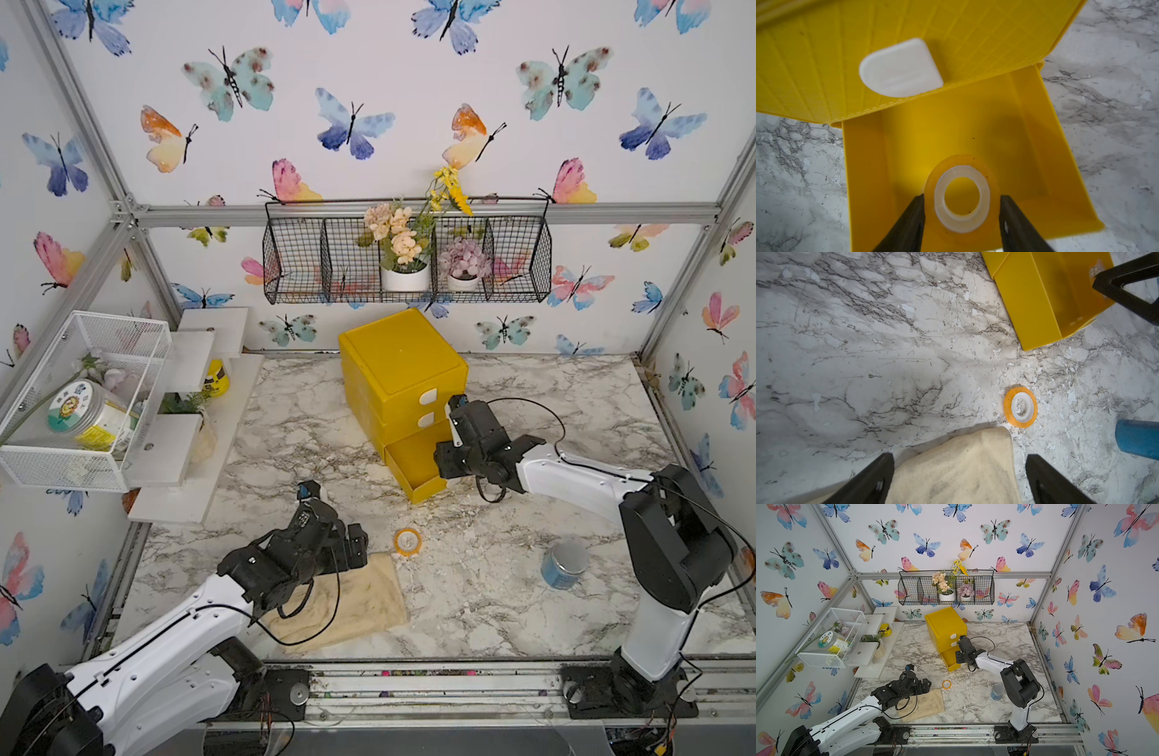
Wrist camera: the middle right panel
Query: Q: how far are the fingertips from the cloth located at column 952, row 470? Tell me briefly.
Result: It measures 75 mm.
